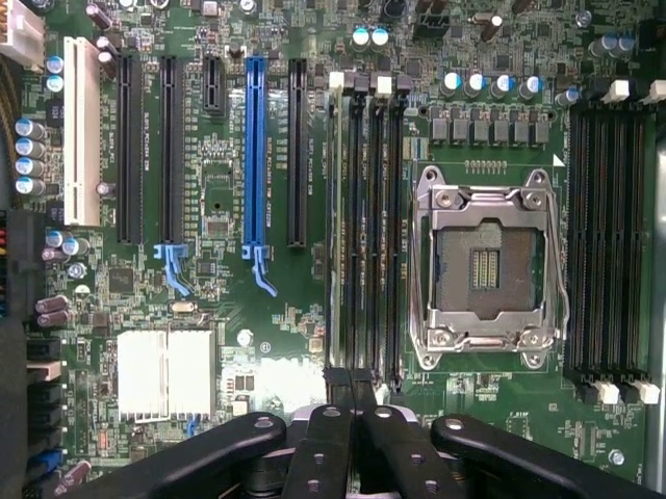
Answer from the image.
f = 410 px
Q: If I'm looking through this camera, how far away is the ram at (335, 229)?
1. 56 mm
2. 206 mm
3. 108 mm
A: 2. 206 mm
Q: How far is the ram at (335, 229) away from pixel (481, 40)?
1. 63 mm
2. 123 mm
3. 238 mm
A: 2. 123 mm
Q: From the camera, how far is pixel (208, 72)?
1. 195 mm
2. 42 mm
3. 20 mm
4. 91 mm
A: 1. 195 mm
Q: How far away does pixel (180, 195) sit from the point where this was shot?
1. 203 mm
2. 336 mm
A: 1. 203 mm
